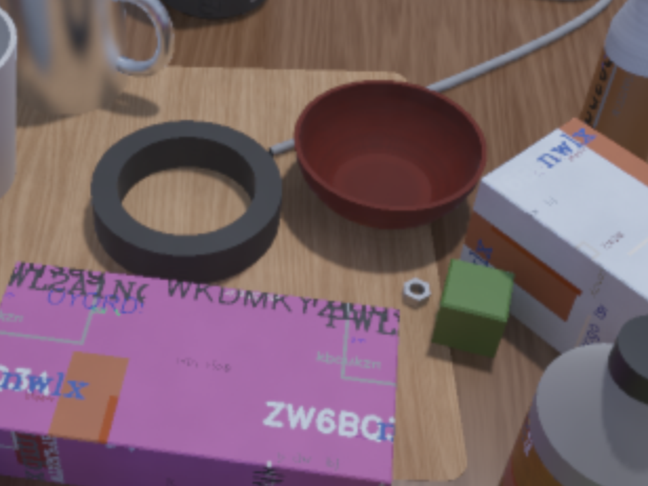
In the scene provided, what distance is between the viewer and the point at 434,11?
734 millimetres

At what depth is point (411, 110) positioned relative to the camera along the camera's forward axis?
620mm

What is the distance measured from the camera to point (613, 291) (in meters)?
0.492

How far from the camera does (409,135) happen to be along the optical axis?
62.3cm

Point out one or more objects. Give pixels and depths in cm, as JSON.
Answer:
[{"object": "cube", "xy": [474, 308], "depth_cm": 51.5}]

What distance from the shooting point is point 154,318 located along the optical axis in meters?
0.483

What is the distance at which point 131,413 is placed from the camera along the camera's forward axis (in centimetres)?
44.8
